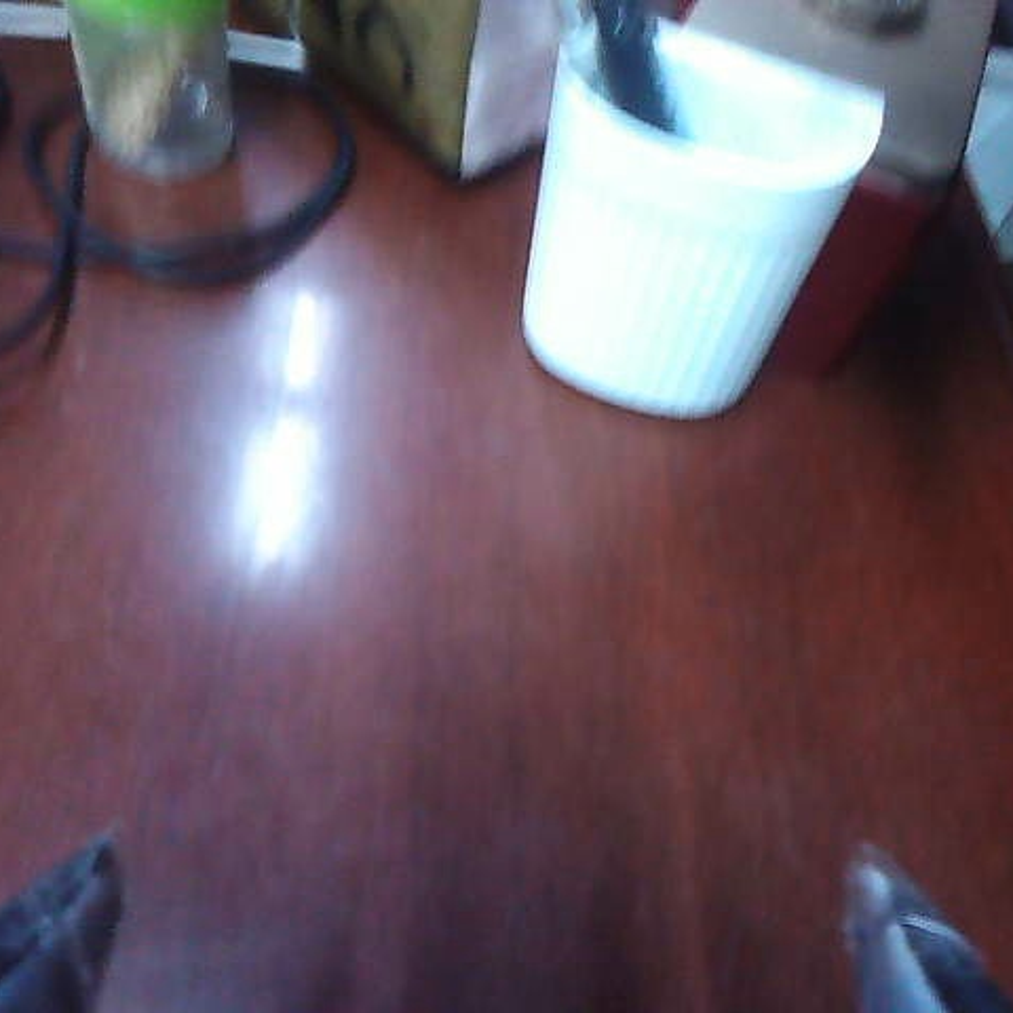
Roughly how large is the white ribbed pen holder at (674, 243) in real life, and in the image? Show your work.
Actual size ≈ 11.2 cm
Opposite edges: (614, 402), (735, 47)
Size in the image = sqrt((735 - 614)^2 + (402 - 47)^2) = 375 px
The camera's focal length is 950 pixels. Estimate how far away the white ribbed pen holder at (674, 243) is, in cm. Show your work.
Distance from the camera = focal length * actual size / size in the image = 950 * 11.2 / 375 = 28.4 cm
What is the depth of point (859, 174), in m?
0.278
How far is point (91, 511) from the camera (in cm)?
27.0
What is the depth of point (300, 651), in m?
0.259
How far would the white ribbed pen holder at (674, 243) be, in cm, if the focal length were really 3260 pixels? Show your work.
Distance from the camera = focal length * actual size / size in the image = 3260 * 11.2 / 375 = 97.4 cm
